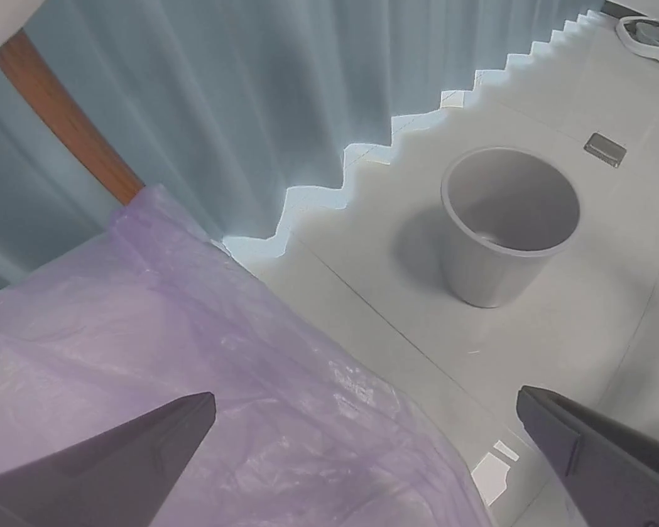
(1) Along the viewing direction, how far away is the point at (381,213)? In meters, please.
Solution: 0.770
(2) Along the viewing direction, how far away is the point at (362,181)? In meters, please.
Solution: 0.835
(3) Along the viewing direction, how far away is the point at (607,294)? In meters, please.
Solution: 0.541
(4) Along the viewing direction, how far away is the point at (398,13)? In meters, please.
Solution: 0.629
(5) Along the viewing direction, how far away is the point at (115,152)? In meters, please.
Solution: 0.237
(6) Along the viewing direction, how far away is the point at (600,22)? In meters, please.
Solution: 1.143
